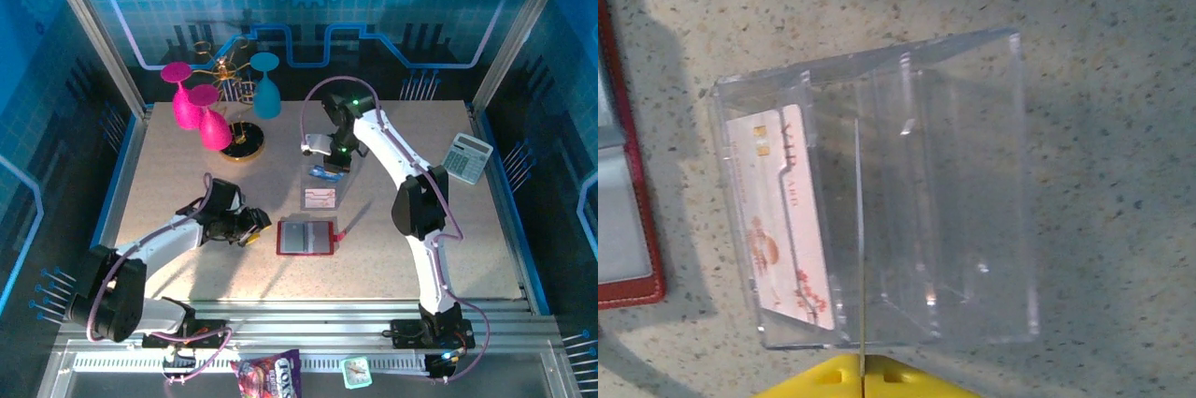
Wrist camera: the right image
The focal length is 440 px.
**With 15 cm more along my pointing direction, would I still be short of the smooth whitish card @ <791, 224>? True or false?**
false

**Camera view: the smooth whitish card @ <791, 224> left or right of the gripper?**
left

